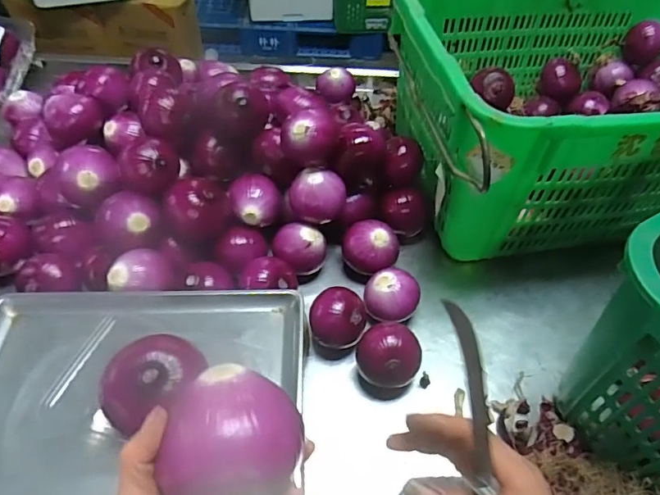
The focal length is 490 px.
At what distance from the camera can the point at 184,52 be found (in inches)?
79.87

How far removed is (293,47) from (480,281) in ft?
6.135

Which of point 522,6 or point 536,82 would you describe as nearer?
point 522,6

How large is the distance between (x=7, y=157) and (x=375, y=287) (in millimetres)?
589

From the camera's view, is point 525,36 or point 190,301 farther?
point 525,36

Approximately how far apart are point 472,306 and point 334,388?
23.5 centimetres

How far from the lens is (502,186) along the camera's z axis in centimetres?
59.8

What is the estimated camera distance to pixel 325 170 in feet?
2.231

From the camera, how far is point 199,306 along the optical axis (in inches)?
22.41

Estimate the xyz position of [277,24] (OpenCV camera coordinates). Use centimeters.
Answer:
(-23.0, -99.3, 220.4)

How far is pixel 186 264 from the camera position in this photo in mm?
660

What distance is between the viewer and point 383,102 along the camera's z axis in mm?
944

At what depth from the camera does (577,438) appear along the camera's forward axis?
21.66 inches

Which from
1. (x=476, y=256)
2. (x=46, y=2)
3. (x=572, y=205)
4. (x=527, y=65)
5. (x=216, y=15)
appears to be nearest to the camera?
(x=572, y=205)

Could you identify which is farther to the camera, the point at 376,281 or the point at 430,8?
the point at 430,8

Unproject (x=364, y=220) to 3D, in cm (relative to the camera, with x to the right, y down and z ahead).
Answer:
(5.2, -4.0, 71.5)

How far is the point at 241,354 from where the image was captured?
1.747ft

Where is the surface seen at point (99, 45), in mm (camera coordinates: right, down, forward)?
(-891, -787, 1984)

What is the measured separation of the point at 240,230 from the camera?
0.682 metres

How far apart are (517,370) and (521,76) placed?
576mm

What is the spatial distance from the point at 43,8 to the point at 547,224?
1932mm

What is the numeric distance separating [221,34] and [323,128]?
70.77 inches

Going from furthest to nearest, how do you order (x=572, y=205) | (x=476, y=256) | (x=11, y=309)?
1. (x=476, y=256)
2. (x=572, y=205)
3. (x=11, y=309)
